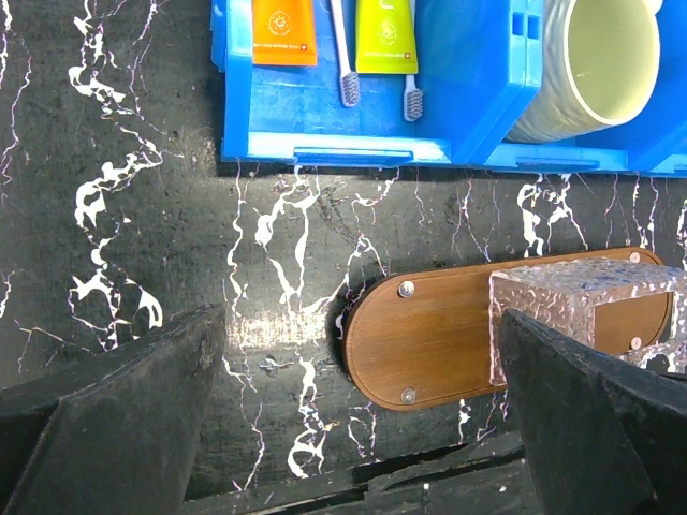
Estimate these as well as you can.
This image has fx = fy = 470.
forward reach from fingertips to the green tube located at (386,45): 9 in
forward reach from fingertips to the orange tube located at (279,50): 8 in
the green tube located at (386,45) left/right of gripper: right
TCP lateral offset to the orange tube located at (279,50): left by 2 in
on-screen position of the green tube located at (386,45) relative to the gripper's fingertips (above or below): above
